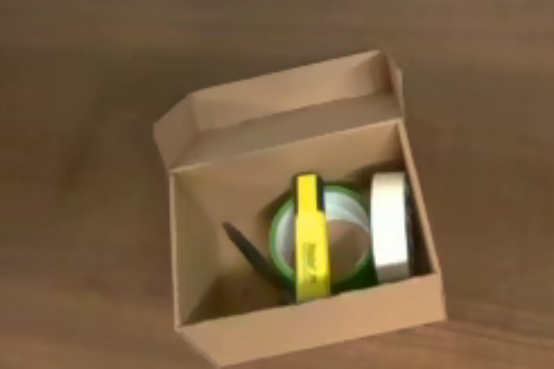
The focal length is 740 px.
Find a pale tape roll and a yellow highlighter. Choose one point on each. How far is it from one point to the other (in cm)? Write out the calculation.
Pale tape roll: pixel (392, 182), depth ~ 57.0 cm
Yellow highlighter: pixel (310, 227), depth ~ 57.8 cm
Offset across the image ~ 7.3 cm
Depth offset = 57.8 - 57.0 = 0.8 cm
Distance = sqrt(offset across the image**2 + depth offset**2) = sqrt(7.3**2 + 0.8**2) = 7.3 cm
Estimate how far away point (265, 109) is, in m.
0.727
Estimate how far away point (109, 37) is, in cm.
82.3
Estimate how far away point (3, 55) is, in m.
0.837
